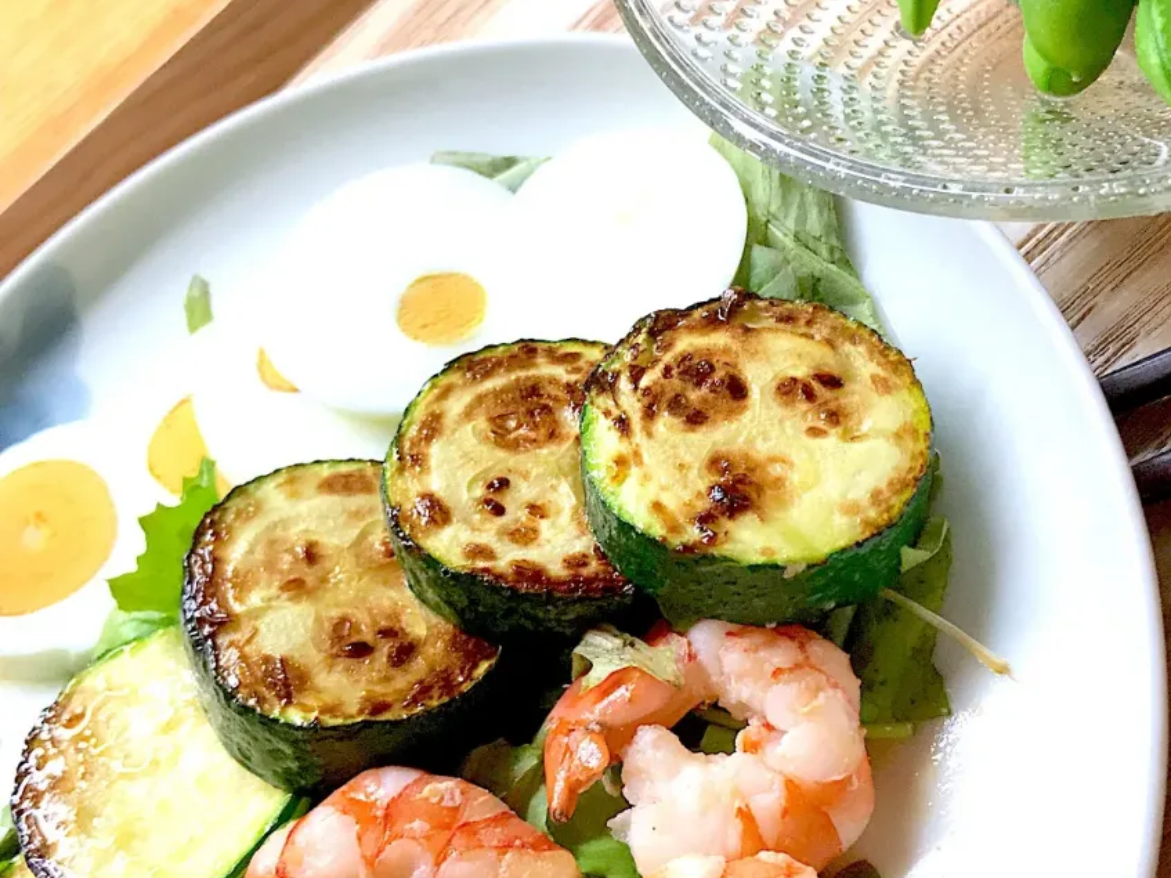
Question: Does the camera see the spot at (162, 115) at a greater distance than the spot at (526, 477)? Write 1 for yes and 0 for no.
Answer: 1

Question: Estimate how far the grilled zucchini slice at (754, 458) lies from the spot at (965, 285) in the physical scene. Answer in a sentence.
Answer: I'd say 1.6 inches.

Question: Estimate the real-world distance between the spot at (526, 477) and the spot at (162, 115). Tell me briefly.
Answer: Somewhere around 4.5 inches.

Question: How far is the grilled zucchini slice at (754, 458) from me, looking through this camera? Tell me briefly.
Answer: 12.1 inches or so.

Question: What's the camera depth reading for the spot at (965, 285)? Tell me briefly.
Answer: Depth: 12.8 inches.

Question: Estimate the camera's range to the spot at (546, 516). Answer in a sentence.
Answer: The depth is 12.8 inches.

